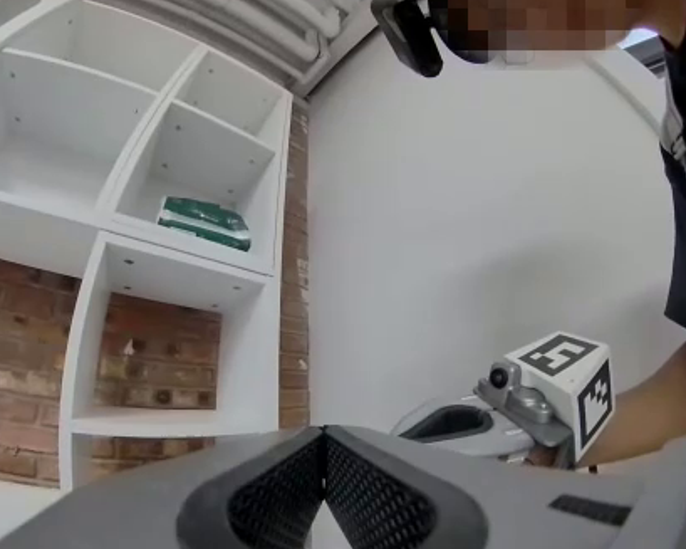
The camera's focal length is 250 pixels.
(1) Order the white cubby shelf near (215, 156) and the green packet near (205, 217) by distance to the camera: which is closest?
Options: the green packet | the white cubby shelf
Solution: the green packet
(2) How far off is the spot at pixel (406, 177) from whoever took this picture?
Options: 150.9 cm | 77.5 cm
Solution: 77.5 cm
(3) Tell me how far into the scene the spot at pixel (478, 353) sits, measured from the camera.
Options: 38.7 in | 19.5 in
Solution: 19.5 in
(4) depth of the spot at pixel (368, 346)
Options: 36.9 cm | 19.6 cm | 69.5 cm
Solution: 69.5 cm
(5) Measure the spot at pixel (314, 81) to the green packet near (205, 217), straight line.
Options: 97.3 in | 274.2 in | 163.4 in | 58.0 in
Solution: 58.0 in
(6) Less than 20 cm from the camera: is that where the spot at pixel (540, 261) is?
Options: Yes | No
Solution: No
